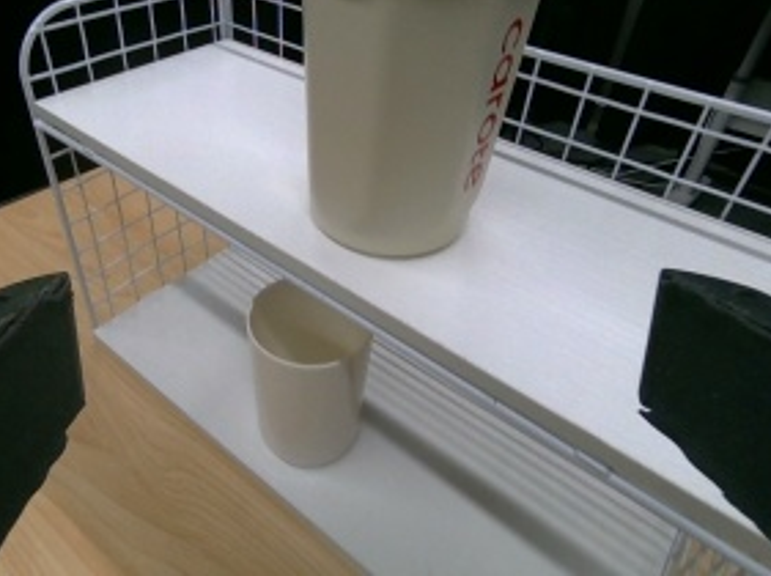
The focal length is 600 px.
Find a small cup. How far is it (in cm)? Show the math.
Location: (311, 385)
Edge pixels: (253, 374), (366, 374)
Span in pixels = 366 - 253 = 113 px
Physical span ≈ 6.1 cm
Distance from the camera = focal length * physical span / span in pixels = 600 * 6.1 / 113 = 32.4 cm
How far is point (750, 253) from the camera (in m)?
0.248
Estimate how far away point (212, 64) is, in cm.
39.2
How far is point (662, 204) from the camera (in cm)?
27.4
